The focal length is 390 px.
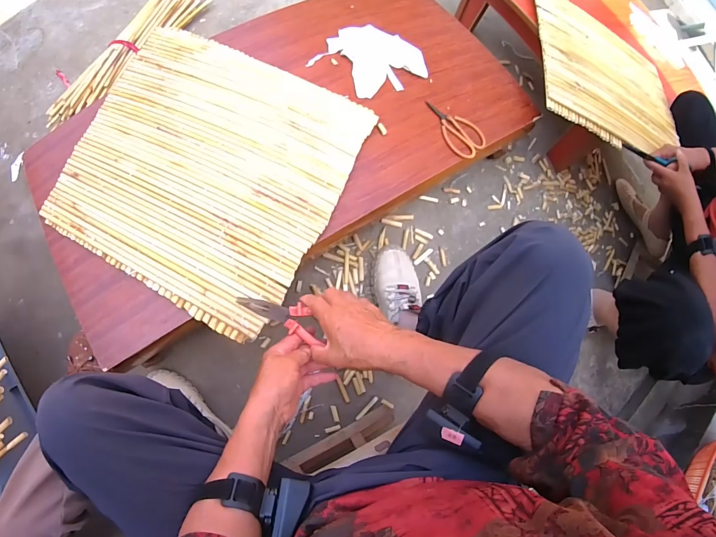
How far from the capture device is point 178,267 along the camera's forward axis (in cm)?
49.5

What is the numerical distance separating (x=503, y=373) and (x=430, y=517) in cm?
14.3

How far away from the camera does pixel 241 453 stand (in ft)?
1.126

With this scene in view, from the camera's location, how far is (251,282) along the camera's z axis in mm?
506

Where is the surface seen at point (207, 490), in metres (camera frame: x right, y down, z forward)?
(-0.141, 0.222, 0.323)

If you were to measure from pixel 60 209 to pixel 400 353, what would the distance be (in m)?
0.545

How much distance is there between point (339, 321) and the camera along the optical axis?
1.421 feet

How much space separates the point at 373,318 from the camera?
17.41 inches

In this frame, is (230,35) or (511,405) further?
(230,35)

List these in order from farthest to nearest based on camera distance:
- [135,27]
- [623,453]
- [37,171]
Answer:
[135,27]
[37,171]
[623,453]

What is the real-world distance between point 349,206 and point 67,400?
442 millimetres

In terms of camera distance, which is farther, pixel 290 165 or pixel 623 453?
pixel 290 165

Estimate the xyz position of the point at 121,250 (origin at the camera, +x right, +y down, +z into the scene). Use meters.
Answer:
(-0.335, -0.033, 0.489)

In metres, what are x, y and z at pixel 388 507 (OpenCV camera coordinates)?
(0.036, 0.197, 0.286)

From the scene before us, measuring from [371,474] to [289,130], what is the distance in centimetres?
47.1

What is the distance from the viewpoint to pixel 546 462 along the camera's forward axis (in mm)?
270

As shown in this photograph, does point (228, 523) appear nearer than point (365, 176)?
Yes

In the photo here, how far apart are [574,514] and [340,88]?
650 millimetres

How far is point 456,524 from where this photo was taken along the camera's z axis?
0.236m

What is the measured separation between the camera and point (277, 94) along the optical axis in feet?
1.841

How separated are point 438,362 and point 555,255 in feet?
0.526

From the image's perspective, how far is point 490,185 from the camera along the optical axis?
0.859 m

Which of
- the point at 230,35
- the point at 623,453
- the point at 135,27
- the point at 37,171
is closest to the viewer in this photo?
the point at 623,453
